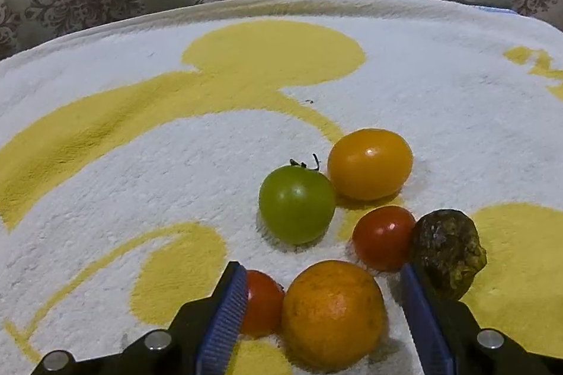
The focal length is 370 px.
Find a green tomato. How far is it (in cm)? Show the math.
Position in the image: (296, 198)
Edge pixels: (297, 164), (297, 244)
Apparent size = 244 - 164 = 80 px
True size ~ 3.5 cm
Depth = focal length * true size / apparent size = 370 * 3.5 / 80 = 16.2 cm
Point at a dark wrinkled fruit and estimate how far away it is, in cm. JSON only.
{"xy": [447, 251], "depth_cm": 13.1}
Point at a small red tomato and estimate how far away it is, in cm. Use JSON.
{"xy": [263, 313], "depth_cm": 12.6}
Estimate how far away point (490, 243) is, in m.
0.17
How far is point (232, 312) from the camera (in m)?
0.10
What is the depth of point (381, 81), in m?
0.26
